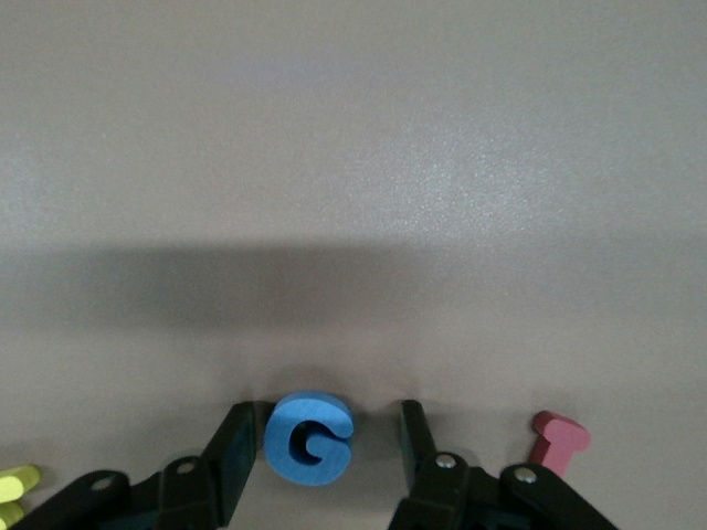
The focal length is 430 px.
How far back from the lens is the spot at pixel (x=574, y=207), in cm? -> 14.6 cm or so.
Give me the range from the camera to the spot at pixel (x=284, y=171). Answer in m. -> I'd say 0.145 m.
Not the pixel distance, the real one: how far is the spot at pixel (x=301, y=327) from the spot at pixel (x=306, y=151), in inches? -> That's roughly 2.4 in.
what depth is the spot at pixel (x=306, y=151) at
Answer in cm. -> 14.5 cm.
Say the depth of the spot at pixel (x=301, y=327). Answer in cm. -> Maybe 15.0 cm.
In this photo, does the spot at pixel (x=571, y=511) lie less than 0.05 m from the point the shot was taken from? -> no
